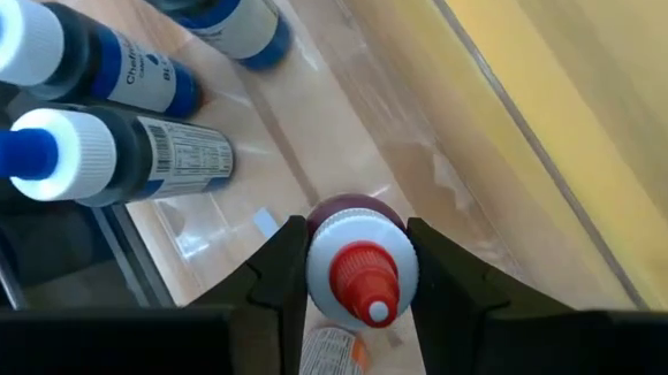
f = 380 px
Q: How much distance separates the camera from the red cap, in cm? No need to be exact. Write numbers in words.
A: Seven centimetres.
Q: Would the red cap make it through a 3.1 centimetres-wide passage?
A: Yes.
